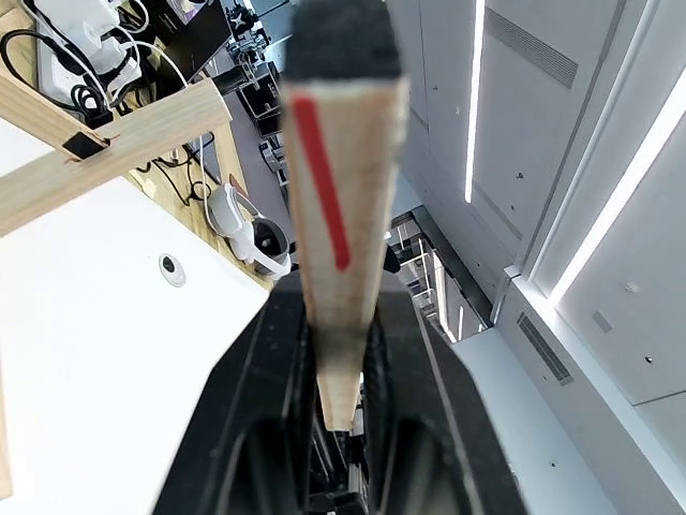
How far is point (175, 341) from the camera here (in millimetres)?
448

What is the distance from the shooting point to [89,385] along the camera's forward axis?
0.305 m

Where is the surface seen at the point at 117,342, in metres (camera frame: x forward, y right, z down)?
(0.356, -0.243, 0.084)

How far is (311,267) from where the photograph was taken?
0.057 meters

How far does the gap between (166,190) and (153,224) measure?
13.8 cm

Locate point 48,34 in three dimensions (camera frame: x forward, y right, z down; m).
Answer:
(0.434, -0.402, -0.318)

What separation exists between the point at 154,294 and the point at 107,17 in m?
0.410

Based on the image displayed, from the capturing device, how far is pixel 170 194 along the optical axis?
63.5 centimetres

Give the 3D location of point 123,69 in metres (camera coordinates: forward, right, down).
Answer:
(0.496, -0.332, -0.300)

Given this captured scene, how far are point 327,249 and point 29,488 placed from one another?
1.051ft

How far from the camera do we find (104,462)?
0.939 ft

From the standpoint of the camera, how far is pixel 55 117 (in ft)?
0.683

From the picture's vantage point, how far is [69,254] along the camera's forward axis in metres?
0.346

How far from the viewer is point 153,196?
57.5 cm

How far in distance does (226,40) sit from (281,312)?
0.810 m

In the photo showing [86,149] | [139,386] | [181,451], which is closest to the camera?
[181,451]

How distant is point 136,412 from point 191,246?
33.0 centimetres

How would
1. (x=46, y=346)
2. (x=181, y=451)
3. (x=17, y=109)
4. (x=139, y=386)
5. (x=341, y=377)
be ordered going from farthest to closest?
(x=139, y=386), (x=46, y=346), (x=17, y=109), (x=341, y=377), (x=181, y=451)

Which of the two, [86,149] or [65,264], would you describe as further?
[65,264]

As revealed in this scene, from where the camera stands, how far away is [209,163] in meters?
0.912

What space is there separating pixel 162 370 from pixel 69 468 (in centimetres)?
14.8

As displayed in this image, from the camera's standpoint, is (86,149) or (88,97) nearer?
(86,149)
